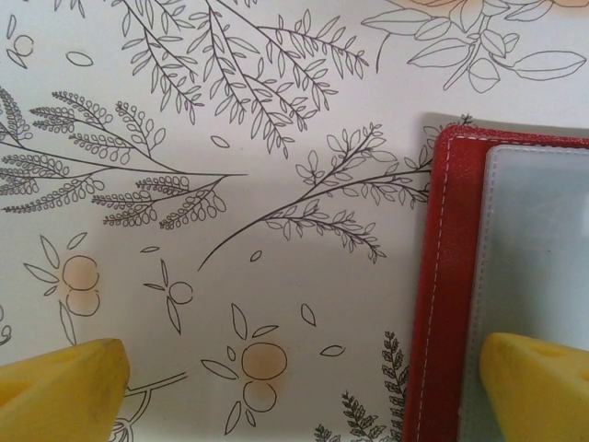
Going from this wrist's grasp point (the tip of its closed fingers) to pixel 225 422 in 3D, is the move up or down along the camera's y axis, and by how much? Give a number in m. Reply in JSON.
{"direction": "down", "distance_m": 0.023}

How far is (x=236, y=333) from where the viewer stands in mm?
101

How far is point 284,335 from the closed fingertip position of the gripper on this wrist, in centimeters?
0.9

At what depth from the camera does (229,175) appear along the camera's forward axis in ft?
0.333

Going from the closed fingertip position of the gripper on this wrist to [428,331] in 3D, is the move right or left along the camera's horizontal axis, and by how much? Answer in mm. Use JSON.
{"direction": "right", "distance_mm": 33}

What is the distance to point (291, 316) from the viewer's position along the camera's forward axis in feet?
0.332

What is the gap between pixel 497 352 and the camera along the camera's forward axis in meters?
0.087

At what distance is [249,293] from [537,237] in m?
0.079

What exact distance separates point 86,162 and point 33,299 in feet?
0.138

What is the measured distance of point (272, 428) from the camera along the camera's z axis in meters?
0.101

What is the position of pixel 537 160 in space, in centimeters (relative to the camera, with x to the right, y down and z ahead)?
(6.2, -1.6, 9.2)

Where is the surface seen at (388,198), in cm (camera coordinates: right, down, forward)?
(2.6, -0.7, 10.1)

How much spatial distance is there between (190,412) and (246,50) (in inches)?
4.12

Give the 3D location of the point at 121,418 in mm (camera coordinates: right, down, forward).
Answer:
(-50, 56, 101)

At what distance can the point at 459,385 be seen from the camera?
0.096 meters

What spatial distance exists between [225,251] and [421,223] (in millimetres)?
56

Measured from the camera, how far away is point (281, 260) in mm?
101

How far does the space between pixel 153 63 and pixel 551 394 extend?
0.125 m

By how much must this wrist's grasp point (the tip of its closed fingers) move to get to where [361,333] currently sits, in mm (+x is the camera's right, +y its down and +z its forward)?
(16, -3, 7)

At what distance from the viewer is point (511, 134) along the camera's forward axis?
9.6 centimetres

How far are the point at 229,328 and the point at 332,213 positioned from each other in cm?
4.4

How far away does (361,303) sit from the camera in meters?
0.101
